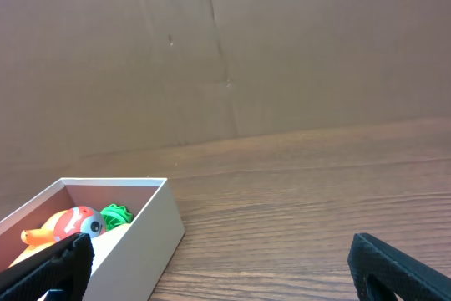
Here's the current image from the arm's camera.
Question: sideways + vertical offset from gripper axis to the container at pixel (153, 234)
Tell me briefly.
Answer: You'd move 72 millimeters left and 140 millimeters down.

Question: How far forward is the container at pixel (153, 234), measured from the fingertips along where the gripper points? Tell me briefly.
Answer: 162 millimeters in the pointing direction.

